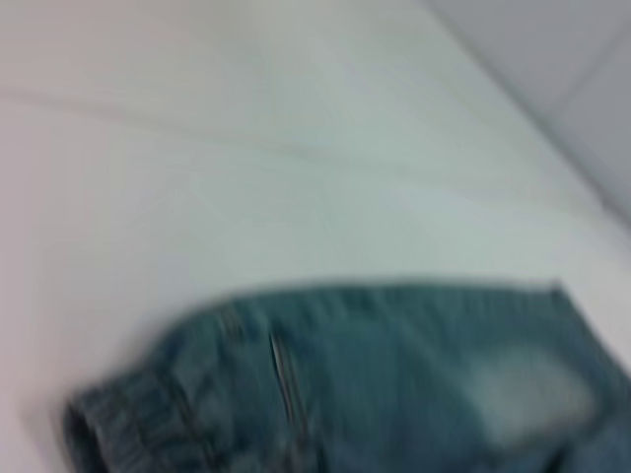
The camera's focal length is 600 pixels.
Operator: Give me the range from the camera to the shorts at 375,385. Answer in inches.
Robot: 12.8in from the camera.
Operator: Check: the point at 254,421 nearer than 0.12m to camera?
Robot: No
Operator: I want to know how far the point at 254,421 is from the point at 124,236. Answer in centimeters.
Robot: Around 13.0cm, point to point.
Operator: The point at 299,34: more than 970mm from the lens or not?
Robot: No
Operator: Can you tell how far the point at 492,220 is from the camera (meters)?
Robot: Roughly 0.628m from the viewpoint.
